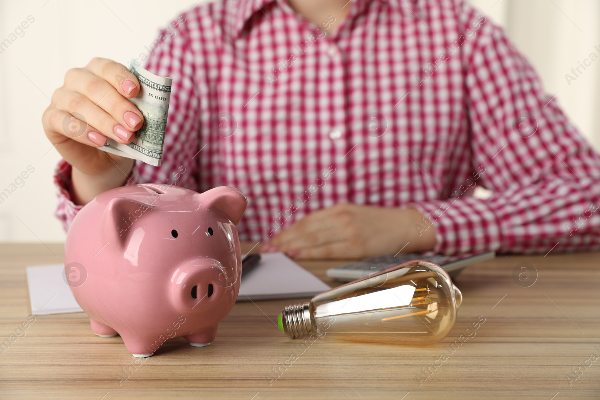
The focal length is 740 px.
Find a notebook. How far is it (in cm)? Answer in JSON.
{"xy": [252, 283], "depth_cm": 66.6}
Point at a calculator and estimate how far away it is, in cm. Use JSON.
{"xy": [401, 258], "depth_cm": 72.5}
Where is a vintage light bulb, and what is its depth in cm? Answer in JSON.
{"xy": [382, 308], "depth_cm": 51.9}
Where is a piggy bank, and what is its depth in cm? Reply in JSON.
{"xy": [156, 263], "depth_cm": 48.6}
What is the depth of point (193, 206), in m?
0.508
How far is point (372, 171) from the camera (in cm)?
103.1
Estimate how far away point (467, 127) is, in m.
1.085
